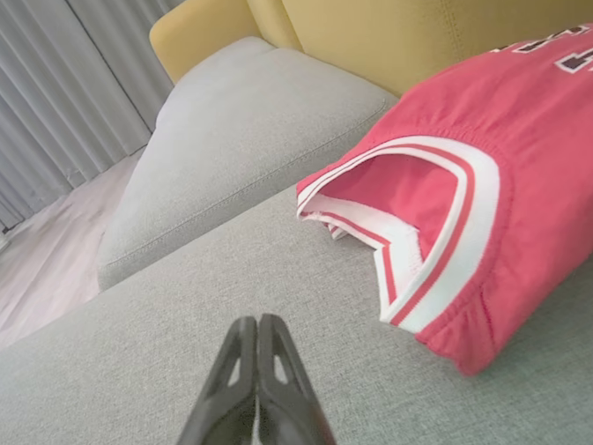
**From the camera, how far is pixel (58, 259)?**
2156 mm

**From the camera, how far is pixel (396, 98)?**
707 mm

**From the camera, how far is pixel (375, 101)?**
685 mm

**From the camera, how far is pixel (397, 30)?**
646 mm

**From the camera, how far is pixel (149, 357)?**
280 mm

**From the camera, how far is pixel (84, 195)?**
3311 mm

